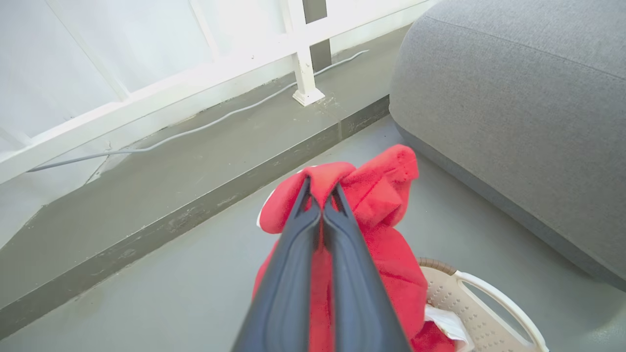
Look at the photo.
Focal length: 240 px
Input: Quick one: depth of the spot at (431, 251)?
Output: It's 44.9 cm away.
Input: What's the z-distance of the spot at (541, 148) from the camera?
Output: 30.7 cm, roughly.
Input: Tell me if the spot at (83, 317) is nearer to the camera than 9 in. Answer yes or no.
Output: No.
